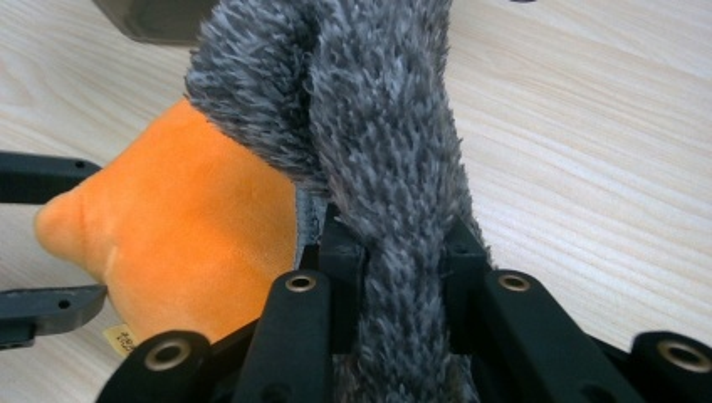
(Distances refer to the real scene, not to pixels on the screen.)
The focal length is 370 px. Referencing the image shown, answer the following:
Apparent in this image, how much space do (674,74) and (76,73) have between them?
0.424 meters

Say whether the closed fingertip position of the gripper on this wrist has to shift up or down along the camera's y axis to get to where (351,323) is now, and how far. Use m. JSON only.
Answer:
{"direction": "down", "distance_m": 0.017}

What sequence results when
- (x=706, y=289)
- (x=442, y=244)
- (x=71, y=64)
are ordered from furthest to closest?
(x=71, y=64) → (x=706, y=289) → (x=442, y=244)

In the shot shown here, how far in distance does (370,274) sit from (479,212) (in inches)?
6.05

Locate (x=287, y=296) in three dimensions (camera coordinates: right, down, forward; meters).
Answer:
(-0.012, 0.018, 0.068)

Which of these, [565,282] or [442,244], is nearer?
[442,244]

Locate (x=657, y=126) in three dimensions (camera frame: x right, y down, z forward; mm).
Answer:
(198, -50, 236)

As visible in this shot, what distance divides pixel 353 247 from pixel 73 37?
1.049ft

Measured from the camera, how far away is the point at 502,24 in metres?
0.274

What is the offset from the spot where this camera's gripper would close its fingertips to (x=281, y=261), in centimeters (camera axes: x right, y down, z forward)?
(-3.5, 1.2, 1.5)

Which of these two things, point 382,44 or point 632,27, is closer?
point 382,44

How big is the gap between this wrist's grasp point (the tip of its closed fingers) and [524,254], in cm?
12.6

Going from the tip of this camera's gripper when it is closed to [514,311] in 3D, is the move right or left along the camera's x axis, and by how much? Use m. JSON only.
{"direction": "right", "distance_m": 0.019}

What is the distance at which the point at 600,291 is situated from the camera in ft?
0.637

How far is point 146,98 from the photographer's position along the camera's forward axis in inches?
9.85

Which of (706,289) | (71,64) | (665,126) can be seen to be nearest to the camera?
(706,289)

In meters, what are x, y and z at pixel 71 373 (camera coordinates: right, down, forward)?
(-0.140, 0.085, 0.179)

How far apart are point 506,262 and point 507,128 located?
0.297ft

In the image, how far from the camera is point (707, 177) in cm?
22.2

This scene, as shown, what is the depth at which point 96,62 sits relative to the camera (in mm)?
264

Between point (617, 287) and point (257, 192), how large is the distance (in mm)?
194

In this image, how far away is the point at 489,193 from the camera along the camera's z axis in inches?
8.57

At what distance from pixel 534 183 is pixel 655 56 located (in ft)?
0.486

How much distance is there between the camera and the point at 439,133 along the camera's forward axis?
7.6 centimetres

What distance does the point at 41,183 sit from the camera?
0.139m

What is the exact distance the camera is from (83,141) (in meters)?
0.236
